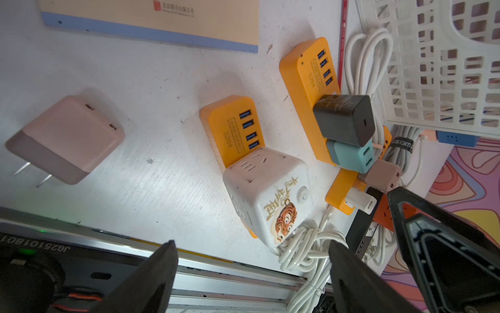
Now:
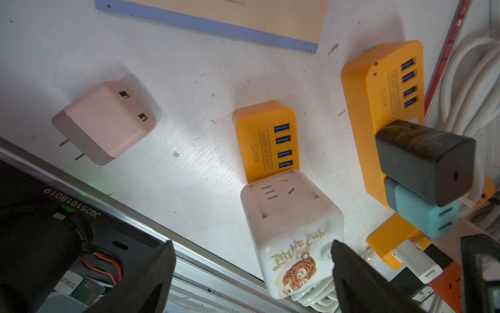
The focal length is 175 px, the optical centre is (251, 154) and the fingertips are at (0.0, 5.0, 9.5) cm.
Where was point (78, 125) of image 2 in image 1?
[42, 143]
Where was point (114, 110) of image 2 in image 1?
[85, 121]
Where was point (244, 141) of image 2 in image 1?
[217, 131]
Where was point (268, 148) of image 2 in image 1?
[238, 133]
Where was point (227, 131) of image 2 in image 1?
[196, 129]
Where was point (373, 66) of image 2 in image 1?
[299, 57]
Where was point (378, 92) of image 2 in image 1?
[307, 76]
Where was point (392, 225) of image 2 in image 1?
[339, 180]
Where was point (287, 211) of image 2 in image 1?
[266, 172]
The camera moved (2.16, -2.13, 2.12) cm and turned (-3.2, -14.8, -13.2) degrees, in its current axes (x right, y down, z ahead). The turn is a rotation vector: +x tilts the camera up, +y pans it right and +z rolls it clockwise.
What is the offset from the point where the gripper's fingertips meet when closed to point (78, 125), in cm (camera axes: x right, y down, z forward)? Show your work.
Match in image 1: (42, 143)
Lens distortion: small
Without the rotation = (42, 143) rotated by (3.2, 14.8, 13.2) degrees = (132, 103)
Parallax in x = 132 − 78 = 54 px
Pixels from centre = 132 − 251 = -119 px
Depth = (focal length × move right − pixels from centre × move ahead) / parallax = (175 × 2.16 − (-119) × 2.12) / 54 = (378 − (-252.28)) / 54 = 630.28 / 54 = 11.7 cm
Right of the camera = (x − centre x) × depth / focal length = (78 − 251) × 11.7 / 175 = -11.6 cm
Down from the camera = (y − centre y) × depth / focal length = (125 − 154) × 11.7 / 175 = -1.9 cm
Offset = (right, down, depth) − fingertips = (-11.6, -1.9, 11.7) − (0.0, 5.0, 9.5) = (-11.6, -6.9, 2.2) cm
Would the fingertips close on that exact spot? no
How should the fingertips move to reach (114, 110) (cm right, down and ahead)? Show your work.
Match in image 1: (85, 121)
Lens distortion: small
Without the rotation = (85, 121) rotated by (3.2, 14.8, 13.2) degrees = (164, 91)
Parallax in x = 164 − 114 = 50 px
Pixels from centre = 164 − 251 = -87 px
Depth = (focal length × move right − pixels from centre × move ahead) / parallax = (175 × 2.16 − (-87) × 2.12) / 50 = (378 − (-184.44)) / 50 = 562.44 / 50 = 11.2 cm
Right of the camera ≈ -8.8 cm
Down from the camera ≈ -2.6 cm
Offset = (right, down, depth) − fingertips = (-8.8, -2.6, 11.2) − (0.0, 5.0, 9.5) = (-8.8, -7.6, 1.7) cm
Would the fingertips close on that exact spot? no
